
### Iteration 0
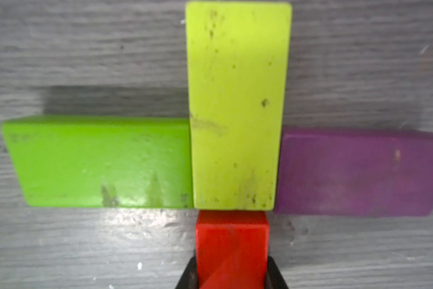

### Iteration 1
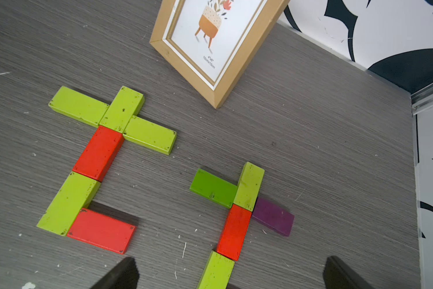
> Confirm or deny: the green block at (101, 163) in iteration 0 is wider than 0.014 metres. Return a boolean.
true
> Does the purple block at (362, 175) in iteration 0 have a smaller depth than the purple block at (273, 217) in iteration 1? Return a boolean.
true
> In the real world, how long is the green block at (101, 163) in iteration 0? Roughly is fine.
0.06 metres
